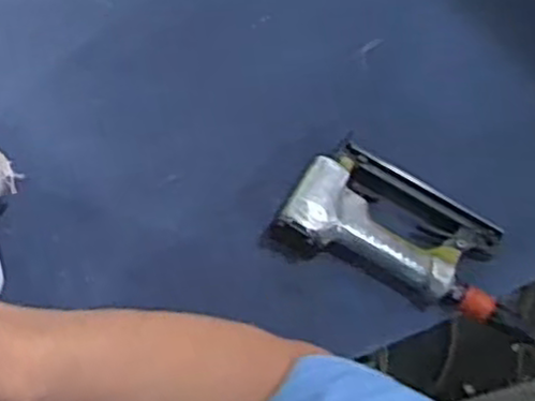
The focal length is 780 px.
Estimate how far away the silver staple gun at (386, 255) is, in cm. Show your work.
Opposite edges: (289, 194), (467, 289)
True size: about 20.0 cm
Size in the image = sqrt((467 - 289)^2 + (289 - 194)^2) = 202 px
Distance from the camera = focal length * true size / size in the image = 780 * 20.0 / 202 = 77.2 cm
